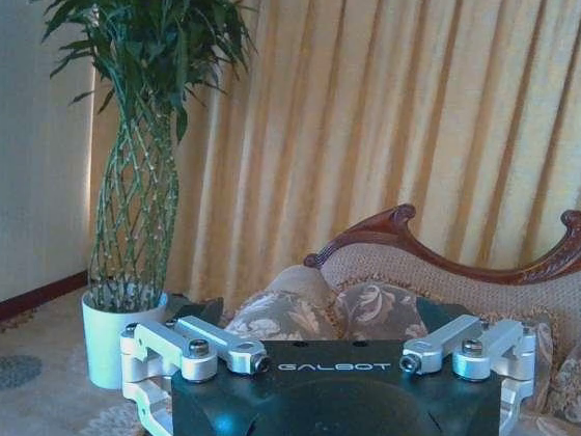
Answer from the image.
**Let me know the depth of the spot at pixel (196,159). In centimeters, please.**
220.9 cm

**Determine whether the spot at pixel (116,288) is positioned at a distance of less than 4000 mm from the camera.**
yep

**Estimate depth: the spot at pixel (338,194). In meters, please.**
2.068 m

